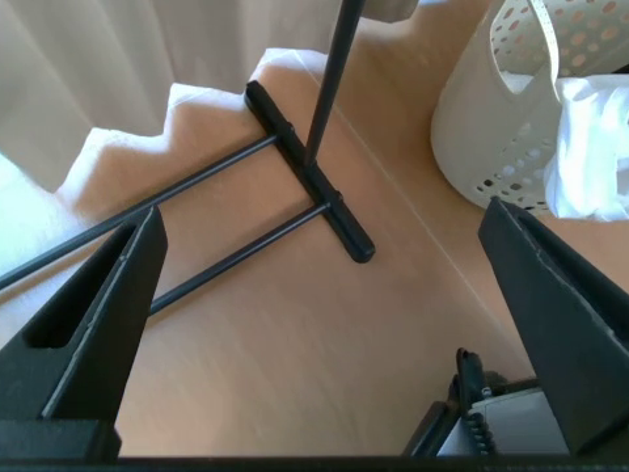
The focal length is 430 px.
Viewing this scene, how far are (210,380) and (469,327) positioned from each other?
489mm

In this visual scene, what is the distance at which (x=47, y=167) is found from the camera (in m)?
0.688

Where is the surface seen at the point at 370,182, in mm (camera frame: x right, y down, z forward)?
(113, -108, 884)

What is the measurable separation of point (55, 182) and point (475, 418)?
74.0 centimetres

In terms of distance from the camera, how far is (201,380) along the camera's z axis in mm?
720

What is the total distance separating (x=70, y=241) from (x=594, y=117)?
32.34 inches

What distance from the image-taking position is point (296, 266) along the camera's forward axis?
0.808 m

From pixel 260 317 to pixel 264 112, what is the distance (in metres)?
0.412

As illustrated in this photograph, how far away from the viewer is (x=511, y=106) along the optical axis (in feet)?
2.037

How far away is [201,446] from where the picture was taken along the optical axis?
0.685 meters

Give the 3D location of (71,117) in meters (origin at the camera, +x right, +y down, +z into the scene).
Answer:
(-0.416, -0.203, 0.707)

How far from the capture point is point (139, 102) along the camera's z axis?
0.706 meters

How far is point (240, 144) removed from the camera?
87.0 centimetres

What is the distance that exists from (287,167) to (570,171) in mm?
499

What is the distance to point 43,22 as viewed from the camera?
529 mm

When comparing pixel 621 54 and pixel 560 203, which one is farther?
pixel 621 54

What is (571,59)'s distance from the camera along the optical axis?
90.0cm

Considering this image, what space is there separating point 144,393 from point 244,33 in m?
0.640

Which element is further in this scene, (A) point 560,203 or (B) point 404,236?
(B) point 404,236

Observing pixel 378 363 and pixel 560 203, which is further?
pixel 378 363

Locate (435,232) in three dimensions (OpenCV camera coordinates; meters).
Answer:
(0.243, -0.006, 0.873)
